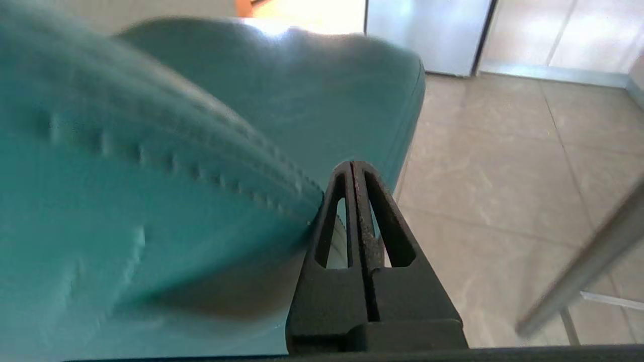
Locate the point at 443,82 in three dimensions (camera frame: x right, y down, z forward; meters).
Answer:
(0.663, -0.578, 1.832)

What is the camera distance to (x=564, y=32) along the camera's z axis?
5.378 feet

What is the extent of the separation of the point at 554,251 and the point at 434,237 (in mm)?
355

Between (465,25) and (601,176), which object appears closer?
(601,176)

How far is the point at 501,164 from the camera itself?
50.65 inches

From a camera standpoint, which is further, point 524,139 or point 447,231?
point 524,139

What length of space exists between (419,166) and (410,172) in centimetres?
6.0

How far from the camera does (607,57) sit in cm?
164.5

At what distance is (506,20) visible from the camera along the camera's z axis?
1686mm

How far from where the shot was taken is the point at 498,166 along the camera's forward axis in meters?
1.281

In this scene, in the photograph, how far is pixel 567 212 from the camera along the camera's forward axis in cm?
109.6

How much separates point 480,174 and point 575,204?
323mm

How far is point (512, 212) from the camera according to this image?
43.12 inches

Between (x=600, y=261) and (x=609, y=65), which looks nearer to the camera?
(x=600, y=261)

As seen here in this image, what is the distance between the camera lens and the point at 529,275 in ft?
2.997

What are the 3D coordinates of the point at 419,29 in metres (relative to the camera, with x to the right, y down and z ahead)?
(0.514, -0.856, 1.777)

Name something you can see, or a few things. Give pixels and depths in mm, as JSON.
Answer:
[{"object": "grey stool leg", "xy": [588, 272], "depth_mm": 583}]

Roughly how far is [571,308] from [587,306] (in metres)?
0.048
